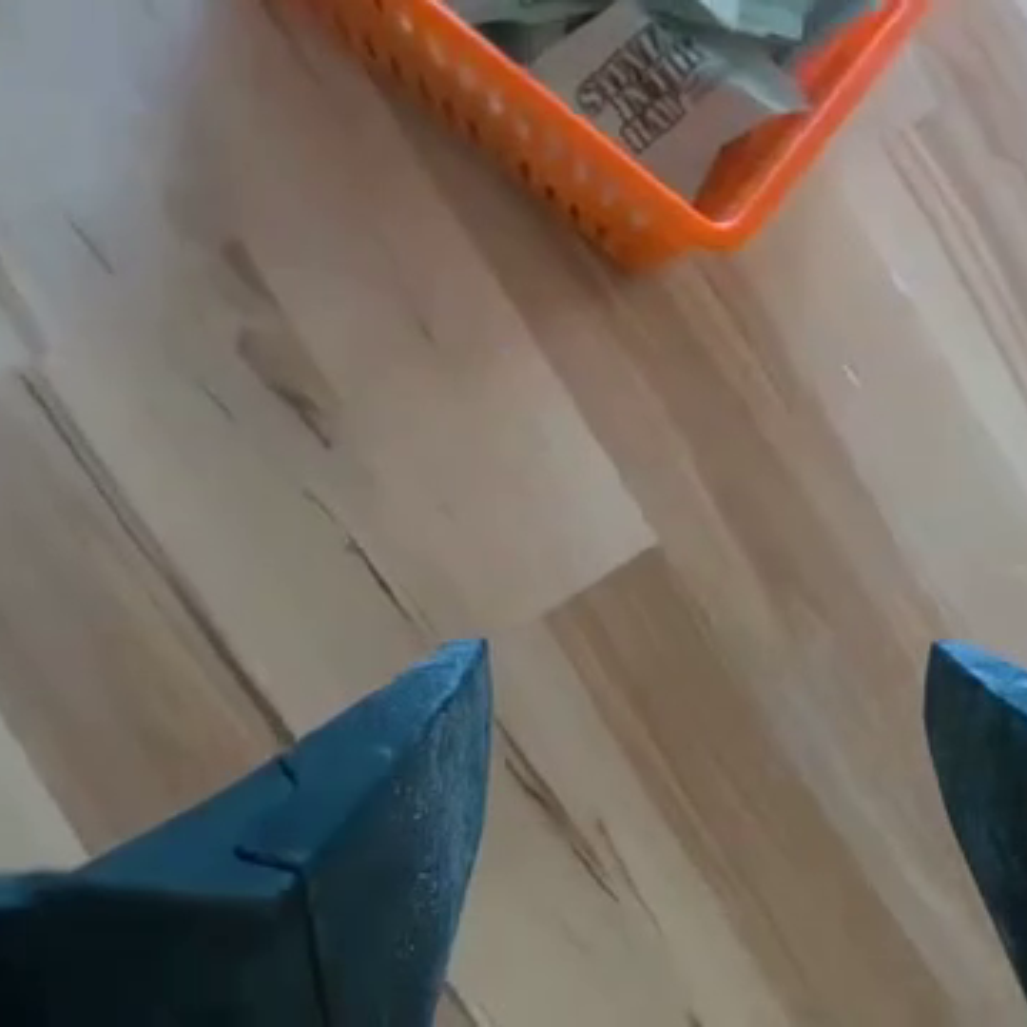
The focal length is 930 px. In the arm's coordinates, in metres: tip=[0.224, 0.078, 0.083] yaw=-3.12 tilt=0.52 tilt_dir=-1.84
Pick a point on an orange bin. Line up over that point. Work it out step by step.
Orange bin: pixel (426, 52)
Going straight down, the gripper lands at: (608, 660)
Gap right in the image ≈ -0.041 m
Gap up in the image ≈ 0.121 m
Image right, in the arm's axes = (cos(yaw), sin(yaw)) = (cos(-3.12), sin(-3.12)) = (-1.000, -0.022)
Image up, in the arm's axes = (-sin(yaw), cos(yaw)) = (0.022, -1.000)
Move = gap right × image right + gap up × image up = -0.041 × (-1.000, -0.022) + 0.121 × (0.022, -1.000) = (0.044, -0.120) m
Goal = tip + move = (0.224, 0.078) + (0.044, -0.120) = (0.268, -0.042) m
Distance to move = √(0.044² + (-0.120)²) = 0.128 m
Lined up before moving (within 0.02 m)? 0.128 ≥ 0.02, so no
